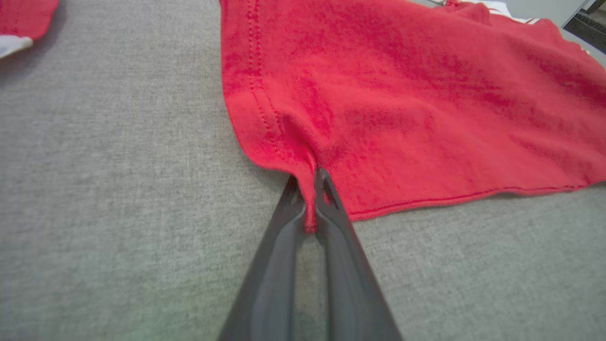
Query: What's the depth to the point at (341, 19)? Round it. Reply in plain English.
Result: The camera is 12 cm from the point at (341, 19).
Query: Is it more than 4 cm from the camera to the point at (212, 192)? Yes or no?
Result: yes
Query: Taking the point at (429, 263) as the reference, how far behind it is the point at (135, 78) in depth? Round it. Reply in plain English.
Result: Just about 2 cm.
